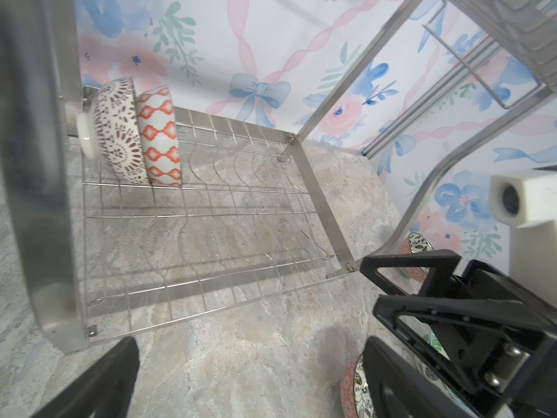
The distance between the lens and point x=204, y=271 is 31.6 centimeters.
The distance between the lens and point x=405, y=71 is 63.7 centimeters.
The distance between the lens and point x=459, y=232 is 69.9 centimeters.
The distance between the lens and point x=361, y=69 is 39.7 centimeters.
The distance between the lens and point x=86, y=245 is 25.0 centimeters.
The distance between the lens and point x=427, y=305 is 16.3 centimeters.
